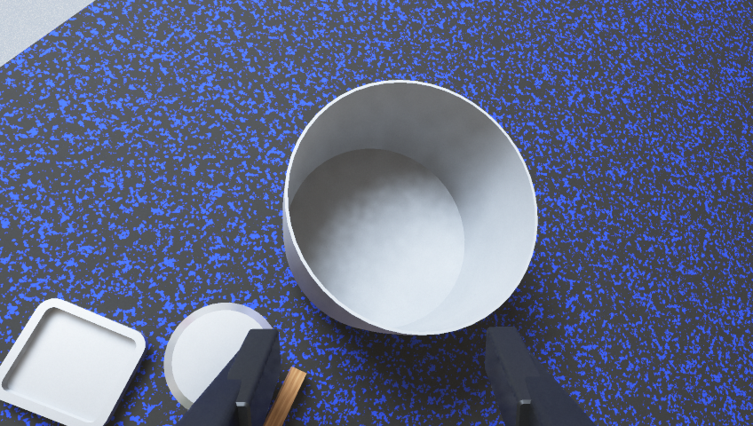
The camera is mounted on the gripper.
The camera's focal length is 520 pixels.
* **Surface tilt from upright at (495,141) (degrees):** 2 deg
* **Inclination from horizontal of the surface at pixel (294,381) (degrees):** 0 deg
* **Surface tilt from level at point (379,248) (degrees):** 0 deg
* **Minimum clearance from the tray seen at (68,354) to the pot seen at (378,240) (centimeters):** 10.7 cm
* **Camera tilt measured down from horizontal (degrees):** 69 deg
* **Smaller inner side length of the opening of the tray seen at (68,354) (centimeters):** 5.5 cm
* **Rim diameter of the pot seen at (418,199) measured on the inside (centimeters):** 16.0 cm
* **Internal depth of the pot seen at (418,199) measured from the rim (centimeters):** 9.9 cm
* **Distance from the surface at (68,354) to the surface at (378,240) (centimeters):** 22.7 cm
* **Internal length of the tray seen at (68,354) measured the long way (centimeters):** 6.1 cm
